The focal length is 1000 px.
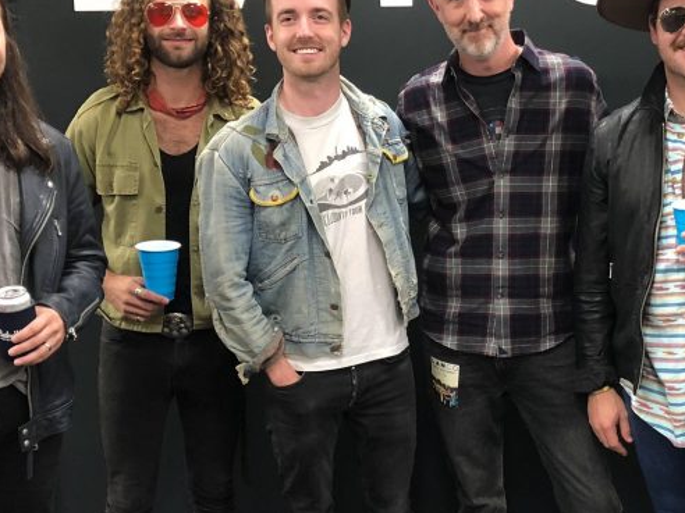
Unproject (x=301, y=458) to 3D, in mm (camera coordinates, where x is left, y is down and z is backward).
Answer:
(102, 507, -2513)

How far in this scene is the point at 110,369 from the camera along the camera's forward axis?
2.68 m

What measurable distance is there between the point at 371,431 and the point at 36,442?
792 millimetres

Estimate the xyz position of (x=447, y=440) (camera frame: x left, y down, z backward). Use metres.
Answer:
(-0.28, 0.49, -2.65)

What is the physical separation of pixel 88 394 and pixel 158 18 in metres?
1.19

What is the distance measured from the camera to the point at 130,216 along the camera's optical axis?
104 inches

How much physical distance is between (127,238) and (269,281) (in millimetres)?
424

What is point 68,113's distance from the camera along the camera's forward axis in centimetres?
308

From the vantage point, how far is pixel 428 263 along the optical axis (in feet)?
8.64

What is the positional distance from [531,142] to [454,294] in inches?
16.8

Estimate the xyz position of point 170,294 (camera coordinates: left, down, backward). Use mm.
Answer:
(408, 94, -2480)

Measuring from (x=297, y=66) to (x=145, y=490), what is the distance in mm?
1201

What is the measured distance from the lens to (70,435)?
10.4ft

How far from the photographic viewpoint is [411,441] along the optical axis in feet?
8.50

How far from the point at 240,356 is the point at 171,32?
0.82m

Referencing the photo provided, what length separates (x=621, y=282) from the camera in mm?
2332

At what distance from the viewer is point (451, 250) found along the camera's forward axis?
2552 mm

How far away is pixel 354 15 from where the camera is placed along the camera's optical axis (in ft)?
9.78
